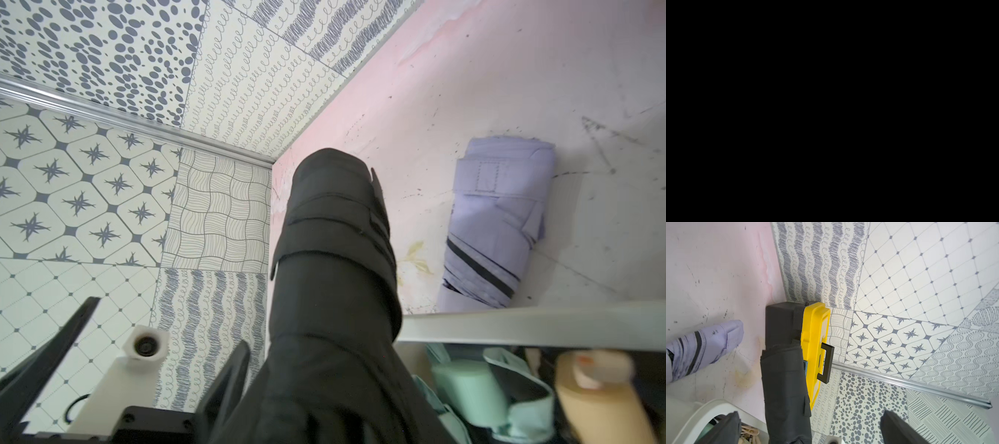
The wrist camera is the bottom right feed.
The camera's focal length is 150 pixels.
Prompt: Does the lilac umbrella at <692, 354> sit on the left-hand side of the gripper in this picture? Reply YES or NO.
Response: YES

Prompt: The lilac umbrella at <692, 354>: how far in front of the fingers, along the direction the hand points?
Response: 131 mm

